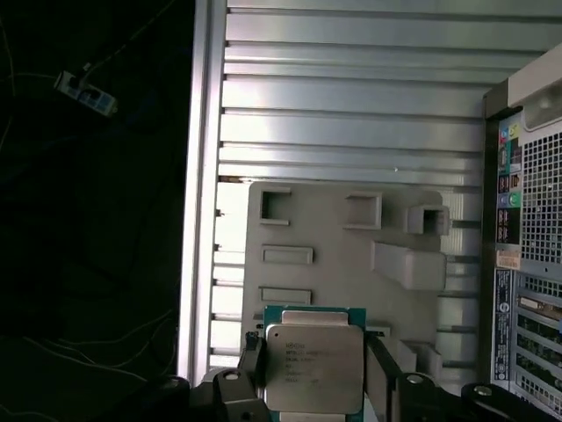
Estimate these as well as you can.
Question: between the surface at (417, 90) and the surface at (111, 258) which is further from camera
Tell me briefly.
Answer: The surface at (111, 258) is deeper.

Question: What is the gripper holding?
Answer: a CPU

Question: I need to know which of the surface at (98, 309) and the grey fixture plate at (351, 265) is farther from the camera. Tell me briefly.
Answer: The surface at (98, 309) is further away.

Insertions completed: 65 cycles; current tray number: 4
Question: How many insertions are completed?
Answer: 65 cycles of insertion have been completed.

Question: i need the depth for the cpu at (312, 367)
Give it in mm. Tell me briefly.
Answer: The depth is 148 millimetres.

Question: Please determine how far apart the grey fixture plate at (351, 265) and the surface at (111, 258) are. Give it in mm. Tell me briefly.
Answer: Approximately 1091 millimetres.

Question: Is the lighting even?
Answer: No, the left side is very dark while the metal surface is brightly lit.

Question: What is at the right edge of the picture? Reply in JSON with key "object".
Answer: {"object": "computer case"}

